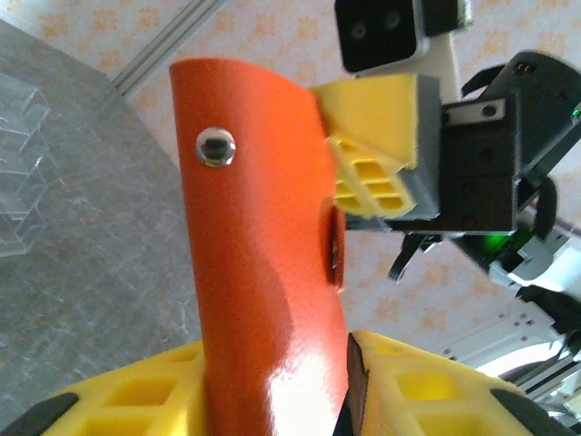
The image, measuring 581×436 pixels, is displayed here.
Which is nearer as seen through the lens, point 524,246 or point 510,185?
point 510,185

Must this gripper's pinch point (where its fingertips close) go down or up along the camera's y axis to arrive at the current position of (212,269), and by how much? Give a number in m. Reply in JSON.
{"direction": "up", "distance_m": 0.025}

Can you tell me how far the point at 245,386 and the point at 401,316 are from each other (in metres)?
0.706

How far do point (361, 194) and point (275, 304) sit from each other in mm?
75

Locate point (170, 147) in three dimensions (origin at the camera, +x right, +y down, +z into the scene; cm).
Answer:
(-27.0, -16.6, 83.0)

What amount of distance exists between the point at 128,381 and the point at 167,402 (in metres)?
0.015

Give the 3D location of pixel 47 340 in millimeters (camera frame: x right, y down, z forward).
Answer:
(-180, 92, 267)

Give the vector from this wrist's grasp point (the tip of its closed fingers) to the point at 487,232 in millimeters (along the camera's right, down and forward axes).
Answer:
(82, -29, 53)

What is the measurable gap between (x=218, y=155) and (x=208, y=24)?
0.867 meters

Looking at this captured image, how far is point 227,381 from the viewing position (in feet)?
0.237

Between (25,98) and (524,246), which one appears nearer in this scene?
(524,246)

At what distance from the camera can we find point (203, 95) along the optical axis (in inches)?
2.44

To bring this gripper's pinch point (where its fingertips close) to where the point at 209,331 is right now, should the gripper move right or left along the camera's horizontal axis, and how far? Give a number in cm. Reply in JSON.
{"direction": "left", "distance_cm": 1.7}

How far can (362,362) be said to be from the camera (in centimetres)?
7.7

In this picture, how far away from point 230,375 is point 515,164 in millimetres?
141

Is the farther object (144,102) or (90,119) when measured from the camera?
(144,102)

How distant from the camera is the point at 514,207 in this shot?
0.470ft

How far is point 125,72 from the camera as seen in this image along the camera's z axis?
817 millimetres

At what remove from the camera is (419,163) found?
120 mm

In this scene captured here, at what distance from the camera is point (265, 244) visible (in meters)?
0.074

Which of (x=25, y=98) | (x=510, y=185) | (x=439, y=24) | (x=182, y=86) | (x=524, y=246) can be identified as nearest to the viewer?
(x=182, y=86)

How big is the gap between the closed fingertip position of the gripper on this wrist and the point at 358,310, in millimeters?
676

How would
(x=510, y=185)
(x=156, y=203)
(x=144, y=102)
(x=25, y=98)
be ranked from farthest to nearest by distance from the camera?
1. (x=144, y=102)
2. (x=156, y=203)
3. (x=25, y=98)
4. (x=510, y=185)

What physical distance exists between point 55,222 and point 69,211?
0.103 ft

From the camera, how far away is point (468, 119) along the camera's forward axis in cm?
15.9

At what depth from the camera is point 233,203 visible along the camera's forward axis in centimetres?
6.8

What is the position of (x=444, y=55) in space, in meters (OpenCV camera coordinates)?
(0.079, -0.081, 0.176)
